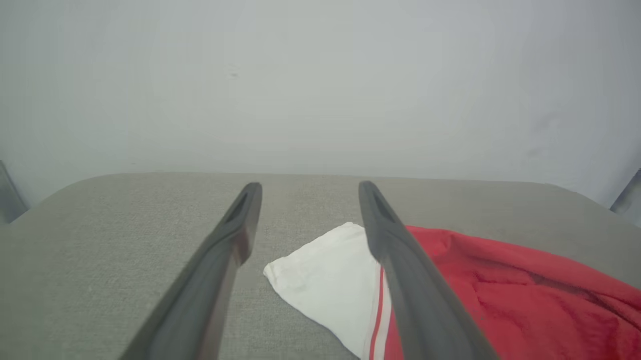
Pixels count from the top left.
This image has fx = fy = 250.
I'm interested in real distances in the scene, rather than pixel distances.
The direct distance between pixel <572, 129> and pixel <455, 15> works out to 52.7 centimeters.
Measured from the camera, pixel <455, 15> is 52.3 centimeters away.
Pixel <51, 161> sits 58.1 centimeters from the camera.
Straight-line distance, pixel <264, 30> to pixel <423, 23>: 34.6 centimeters.
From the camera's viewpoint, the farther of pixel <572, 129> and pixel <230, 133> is pixel <572, 129>.
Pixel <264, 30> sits 50.3 centimeters from the camera.
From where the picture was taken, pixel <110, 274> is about 24.8 centimeters away.
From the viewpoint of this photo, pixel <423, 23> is 52.5 centimeters away.
